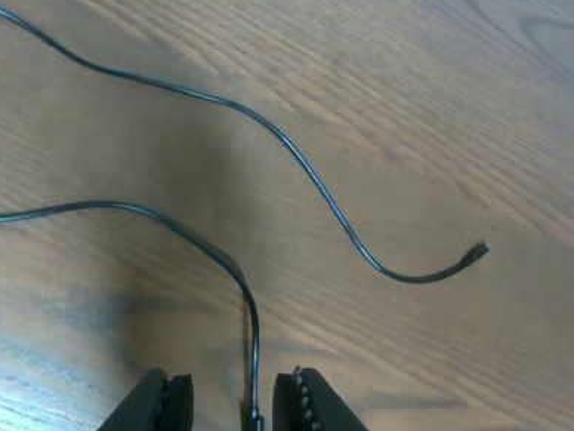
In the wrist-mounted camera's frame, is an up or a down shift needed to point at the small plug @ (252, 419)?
Down.
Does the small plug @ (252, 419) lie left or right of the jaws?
Right.
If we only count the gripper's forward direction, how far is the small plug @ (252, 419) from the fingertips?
16.9 cm.
